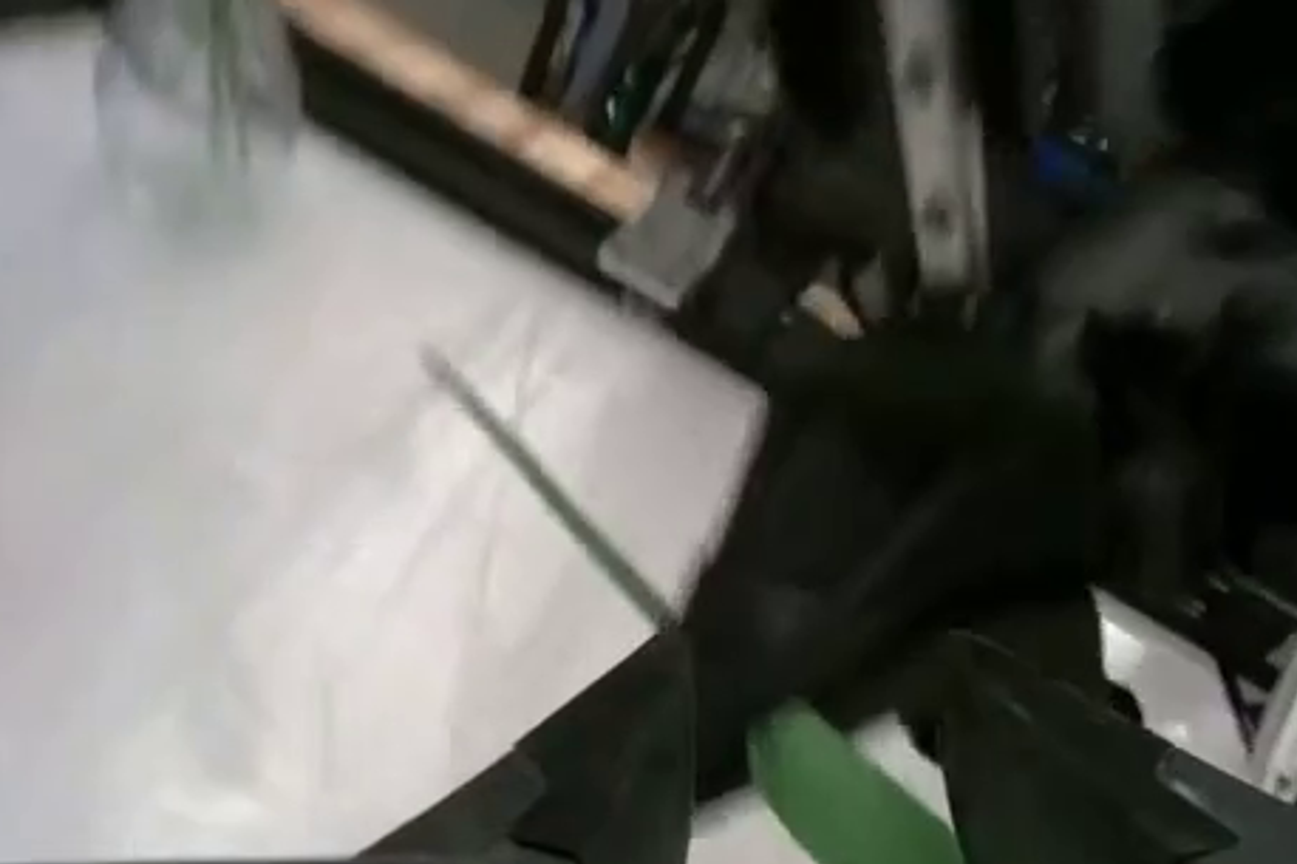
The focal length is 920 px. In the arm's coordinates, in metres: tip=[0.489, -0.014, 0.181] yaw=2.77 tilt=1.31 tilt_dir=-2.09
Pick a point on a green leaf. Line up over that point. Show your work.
Green leaf: pixel (870, 854)
Where the gripper would land: (747, 756)
Error right in the image ~ 0.012 m
Error up in the image ~ -0.014 m
Image right, in the arm's axes = (cos(yaw), sin(yaw)) = (cos(2.77), sin(2.77)) = (-0.932, 0.363)
Image up, in the arm's axes = (-sin(yaw), cos(yaw)) = (-0.363, -0.932)
Move = error right * image right + error up * image up = 0.012 * (-0.932, 0.363) + (-0.014) * (-0.363, -0.932) = (-0.006, 0.017) m
Target = tip + move = (0.489, -0.014) + (-0.006, 0.017) = (0.483, 0.003) m
Distance to move = sqrt((-0.006)**2 + 0.017**2) = 0.018 m
Lined up before moving (within 0.02 m)? 0.018 < 0.02, so yes
